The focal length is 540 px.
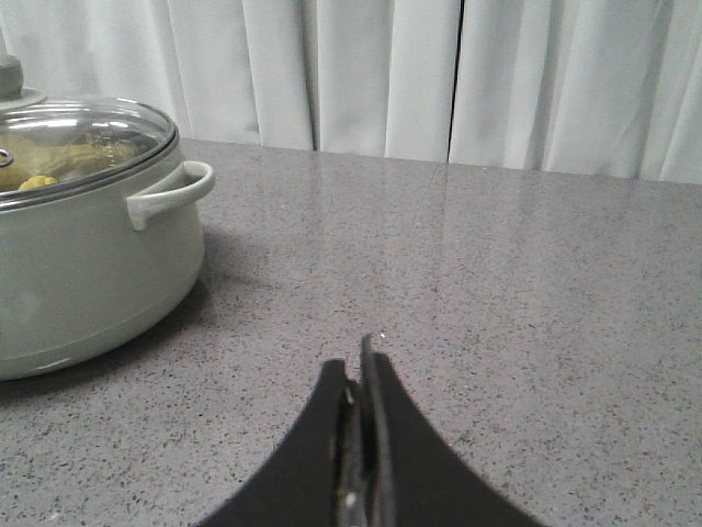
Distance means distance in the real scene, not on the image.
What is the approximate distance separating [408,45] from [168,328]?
481 mm

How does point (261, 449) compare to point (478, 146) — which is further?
point (478, 146)

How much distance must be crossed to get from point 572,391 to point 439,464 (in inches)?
13.02

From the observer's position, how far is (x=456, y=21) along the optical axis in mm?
681

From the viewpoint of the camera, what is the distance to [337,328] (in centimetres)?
42.8

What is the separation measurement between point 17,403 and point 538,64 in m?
0.64

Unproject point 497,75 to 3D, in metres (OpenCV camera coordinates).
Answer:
(0.191, -0.224, 0.694)

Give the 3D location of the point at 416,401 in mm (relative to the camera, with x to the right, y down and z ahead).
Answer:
(46, 100, 360)

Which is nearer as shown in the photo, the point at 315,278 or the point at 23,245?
the point at 23,245

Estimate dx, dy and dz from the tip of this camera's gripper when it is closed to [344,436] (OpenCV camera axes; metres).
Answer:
(-0.003, -0.003, -0.032)

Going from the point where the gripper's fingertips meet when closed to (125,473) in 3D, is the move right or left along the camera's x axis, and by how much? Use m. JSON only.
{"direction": "left", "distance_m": 0.130}

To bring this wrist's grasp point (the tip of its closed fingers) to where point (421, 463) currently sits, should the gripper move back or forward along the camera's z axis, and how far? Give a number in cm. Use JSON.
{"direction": "back", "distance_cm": 4.2}

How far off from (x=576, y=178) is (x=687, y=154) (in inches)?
5.08

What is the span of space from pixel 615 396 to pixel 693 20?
477mm

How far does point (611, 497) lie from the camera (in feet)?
0.97

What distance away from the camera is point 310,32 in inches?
29.29

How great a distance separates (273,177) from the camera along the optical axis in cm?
71.6

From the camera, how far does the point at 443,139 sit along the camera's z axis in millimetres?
753

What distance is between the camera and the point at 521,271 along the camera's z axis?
0.50 meters

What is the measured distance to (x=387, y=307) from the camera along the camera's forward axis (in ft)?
1.49

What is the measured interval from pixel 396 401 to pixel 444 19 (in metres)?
0.67

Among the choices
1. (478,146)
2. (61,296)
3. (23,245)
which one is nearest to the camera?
(23,245)

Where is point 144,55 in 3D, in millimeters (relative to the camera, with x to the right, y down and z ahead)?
(-307, -295, 822)

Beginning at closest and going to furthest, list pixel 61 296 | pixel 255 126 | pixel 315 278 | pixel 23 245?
pixel 23 245 < pixel 61 296 < pixel 315 278 < pixel 255 126

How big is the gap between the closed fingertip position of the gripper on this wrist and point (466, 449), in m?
0.24

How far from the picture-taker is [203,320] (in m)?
0.44

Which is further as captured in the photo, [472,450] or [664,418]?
[664,418]
